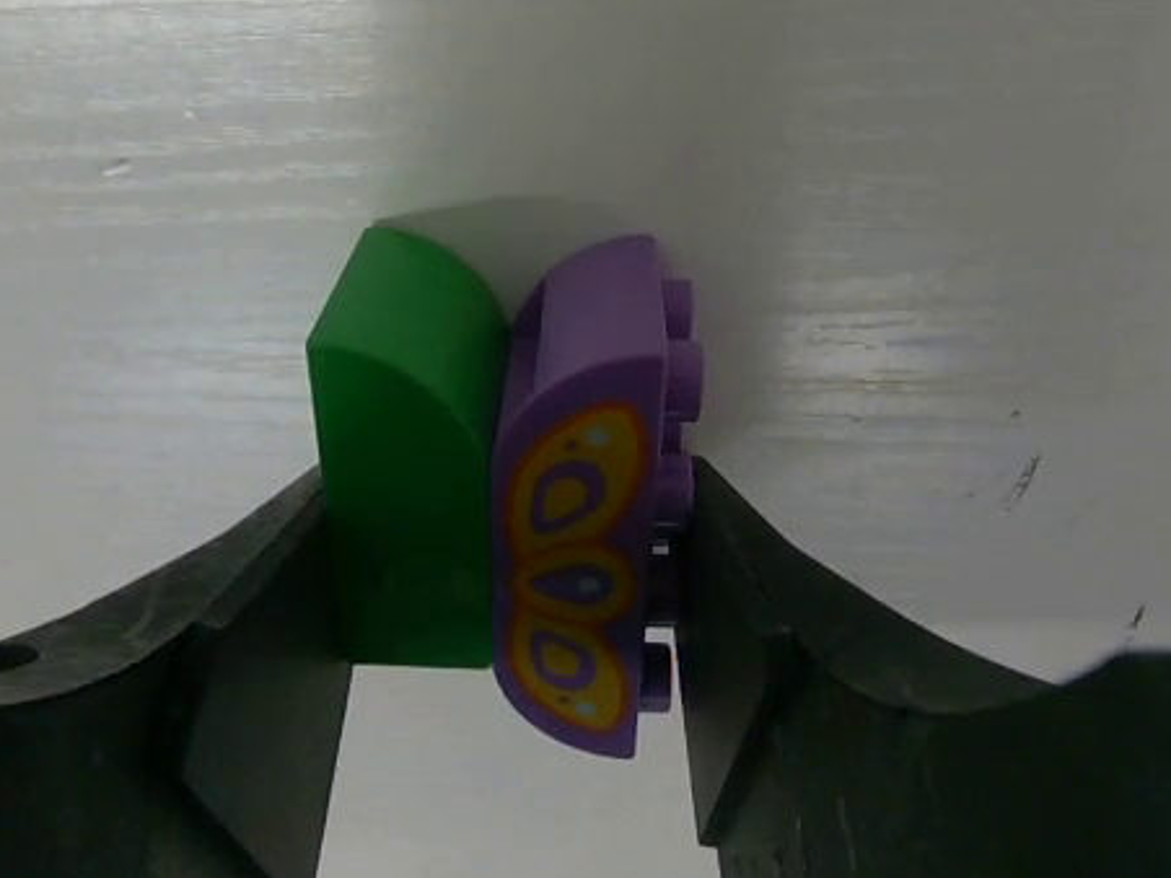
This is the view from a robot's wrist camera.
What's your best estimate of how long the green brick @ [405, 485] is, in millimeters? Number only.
55
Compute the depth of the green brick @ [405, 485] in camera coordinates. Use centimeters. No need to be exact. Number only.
12
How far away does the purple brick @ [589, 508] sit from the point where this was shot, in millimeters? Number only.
115
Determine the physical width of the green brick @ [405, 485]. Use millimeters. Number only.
20
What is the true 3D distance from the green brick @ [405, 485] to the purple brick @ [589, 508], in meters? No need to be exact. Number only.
0.02
